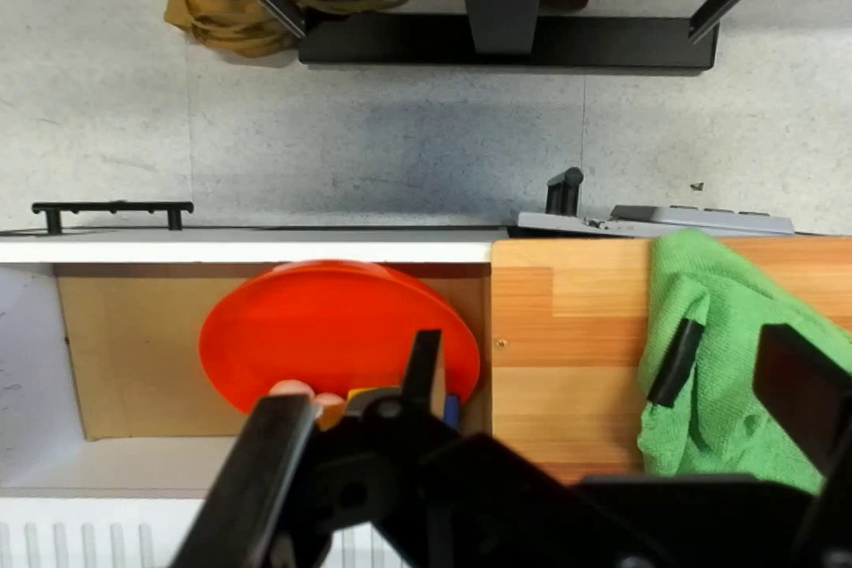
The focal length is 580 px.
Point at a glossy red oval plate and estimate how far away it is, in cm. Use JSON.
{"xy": [331, 340], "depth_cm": 41.0}
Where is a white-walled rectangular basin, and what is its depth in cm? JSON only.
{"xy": [237, 252], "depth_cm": 36.9}
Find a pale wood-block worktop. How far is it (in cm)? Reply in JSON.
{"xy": [572, 394], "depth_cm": 35.6}
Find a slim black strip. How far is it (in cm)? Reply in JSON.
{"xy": [678, 363], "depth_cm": 31.9}
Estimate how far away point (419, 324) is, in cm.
40.3
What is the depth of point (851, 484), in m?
0.08
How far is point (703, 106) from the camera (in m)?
0.90
